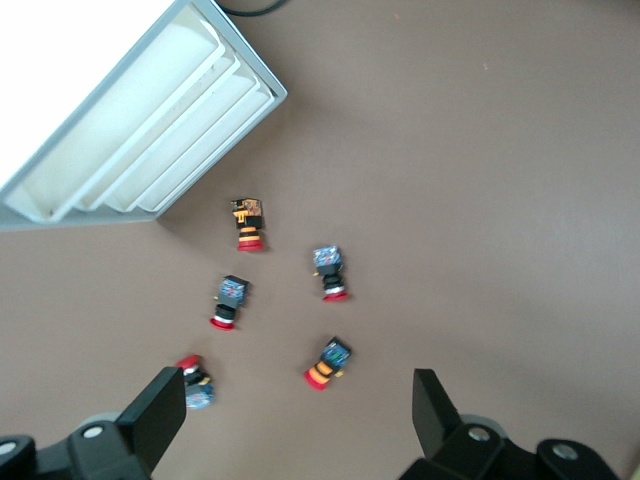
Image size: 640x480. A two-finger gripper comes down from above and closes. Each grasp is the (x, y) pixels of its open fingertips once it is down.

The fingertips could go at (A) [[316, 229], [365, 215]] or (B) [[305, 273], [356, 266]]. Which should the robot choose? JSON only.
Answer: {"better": "B", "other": "misses"}

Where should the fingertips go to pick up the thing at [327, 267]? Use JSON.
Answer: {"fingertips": [[313, 275], [349, 269]]}

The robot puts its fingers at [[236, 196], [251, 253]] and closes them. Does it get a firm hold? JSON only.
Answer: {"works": true}

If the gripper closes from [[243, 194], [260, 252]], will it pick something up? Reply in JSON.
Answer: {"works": true}

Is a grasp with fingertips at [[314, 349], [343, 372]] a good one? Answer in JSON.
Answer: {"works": true}

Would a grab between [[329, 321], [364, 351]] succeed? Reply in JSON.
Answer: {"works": false, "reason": "slips"}

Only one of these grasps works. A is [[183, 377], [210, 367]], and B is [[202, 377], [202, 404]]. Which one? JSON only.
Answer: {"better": "A", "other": "finger_hits_object"}

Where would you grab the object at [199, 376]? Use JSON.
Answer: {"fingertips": [[188, 382], [212, 376]]}

